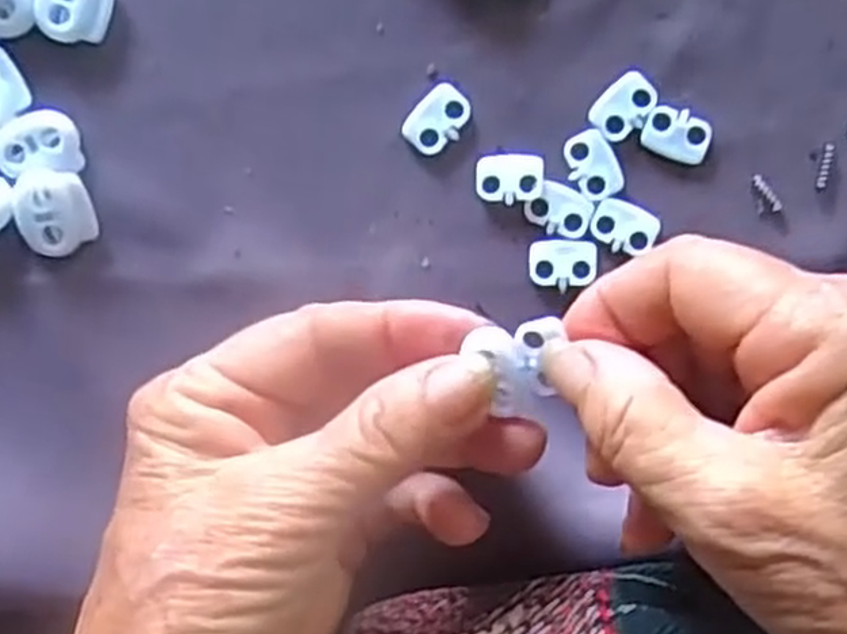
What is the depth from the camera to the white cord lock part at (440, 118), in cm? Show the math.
Opposite edges: (464, 95), (413, 147)
Physical span parallel to the image plane: about 2.0 cm
Span in pixels = sqrt((464 - 413)^2 + (147 - 95)^2) = 73 px
Focal length: about 980 px
Depth = focal length * physical span / span in pixels = 980 * 2.0 / 73 = 26.8 cm
